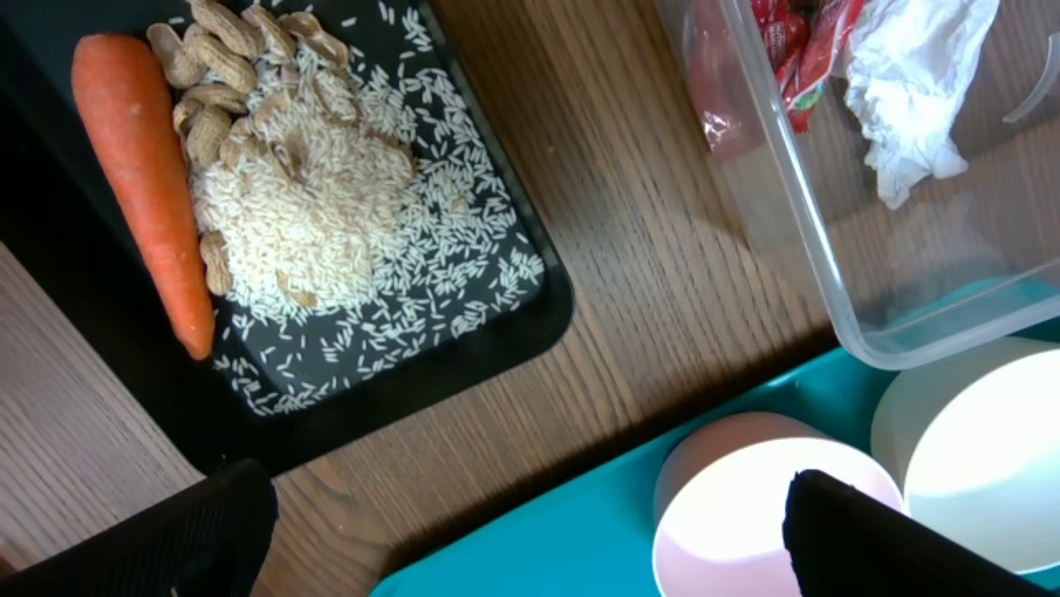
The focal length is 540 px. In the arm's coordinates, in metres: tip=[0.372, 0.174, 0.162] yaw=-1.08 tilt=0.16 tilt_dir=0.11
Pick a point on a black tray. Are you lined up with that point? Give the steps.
Black tray: at (515, 315)
Spot straight below the gripper: (510, 265)
Error right in the image ≈ 0.003 m
Error up in the image ≈ -0.024 m
Image right, in the arm's axes = (cos(yaw), sin(yaw)) = (cos(-1.08), sin(-1.08)) = (0.471, -0.882)
Image up, in the arm's axes = (-sin(yaw), cos(yaw)) = (0.882, 0.471)
Move = error right × image right + error up × image up = 0.003 × (0.471, -0.882) + (-0.024) × (0.882, 0.471) = (-0.020, -0.014) m
Target = tip + move = (0.372, 0.174) + (-0.020, -0.014) = (0.352, 0.160) m
Distance to move = √((-0.020)² + (-0.014)²) = 0.024 m
Lined up (within 0.02 m)? 0.024 ≥ 0.02, so no
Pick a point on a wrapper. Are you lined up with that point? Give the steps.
Wrapper: at (795, 48)
Spot straight below the gripper: (510, 265)
Error right in the image ≈ 0.112 m
Error up in the image ≈ 0.092 m
Image right, in the arm's axes = (cos(yaw), sin(yaw)) = (cos(-1.08), sin(-1.08)) = (0.471, -0.882)
Image up, in the arm's axes = (-sin(yaw), cos(yaw)) = (0.882, 0.471)
Move = error right × image right + error up × image up = 0.112 × (0.471, -0.882) + 0.092 × (0.882, 0.471) = (0.134, -0.055) m
Target = tip + move = (0.372, 0.174) + (0.134, -0.055) = (0.506, 0.119) m
Distance to move = √(0.134² + (-0.055)²) = 0.145 m
Lined up (within 0.02 m)? 0.145 ≥ 0.02, so no
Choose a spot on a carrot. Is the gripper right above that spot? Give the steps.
Carrot: at (148, 183)
Spot straight below the gripper: (510, 265)
Error right in the image ≈ -0.143 m
Error up in the image ≈ 0.040 m
Image right, in the arm's axes = (cos(yaw), sin(yaw)) = (cos(-1.08), sin(-1.08)) = (0.471, -0.882)
Image up, in the arm's axes = (-sin(yaw), cos(yaw)) = (0.882, 0.471)
Move = error right × image right + error up × image up = -0.143 × (0.471, -0.882) + 0.040 × (0.882, 0.471) = (-0.032, 0.145) m
Target = tip + move = (0.372, 0.174) + (-0.032, 0.145) = (0.340, 0.319) m
Distance to move = √((-0.032)² + 0.145²) = 0.148 m
Lined up (within 0.02 m)? 0.148 ≥ 0.02, so no
